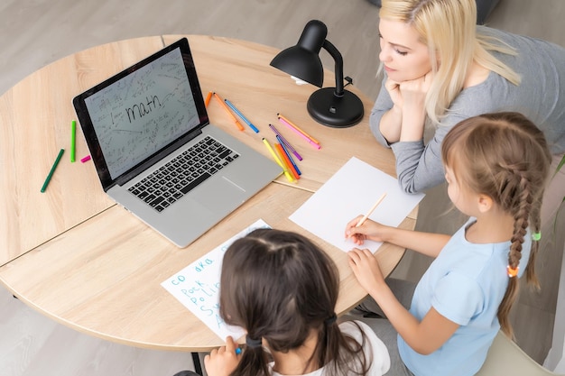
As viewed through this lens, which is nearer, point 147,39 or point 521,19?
point 147,39

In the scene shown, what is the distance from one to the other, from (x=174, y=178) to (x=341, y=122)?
49 centimetres

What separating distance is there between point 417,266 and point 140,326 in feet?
4.40

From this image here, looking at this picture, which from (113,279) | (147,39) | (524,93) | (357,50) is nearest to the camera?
(113,279)

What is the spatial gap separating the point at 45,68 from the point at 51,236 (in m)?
0.62

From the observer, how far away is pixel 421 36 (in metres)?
1.35

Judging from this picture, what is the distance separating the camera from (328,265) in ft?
3.17

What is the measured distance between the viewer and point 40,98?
158 centimetres

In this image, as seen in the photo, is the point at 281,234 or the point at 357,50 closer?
the point at 281,234

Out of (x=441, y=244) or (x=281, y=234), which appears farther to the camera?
(x=441, y=244)

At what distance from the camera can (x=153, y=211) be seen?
133 centimetres

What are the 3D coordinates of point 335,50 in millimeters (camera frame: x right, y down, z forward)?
(134, -351, 1518)

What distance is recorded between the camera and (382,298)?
1.24 metres

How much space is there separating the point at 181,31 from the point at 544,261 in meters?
2.04

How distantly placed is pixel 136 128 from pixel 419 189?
68cm

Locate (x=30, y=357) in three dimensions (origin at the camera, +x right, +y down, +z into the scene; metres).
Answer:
(-0.79, 0.53, 1.87)

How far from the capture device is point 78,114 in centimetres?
122

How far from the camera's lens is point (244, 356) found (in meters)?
1.04

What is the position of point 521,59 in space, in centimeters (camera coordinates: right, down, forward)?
(59, -32, 148)

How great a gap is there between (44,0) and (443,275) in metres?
2.79

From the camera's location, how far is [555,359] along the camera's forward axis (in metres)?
1.81

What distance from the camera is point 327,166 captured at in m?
1.50

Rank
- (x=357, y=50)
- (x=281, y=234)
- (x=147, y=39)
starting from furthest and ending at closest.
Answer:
(x=357, y=50), (x=147, y=39), (x=281, y=234)
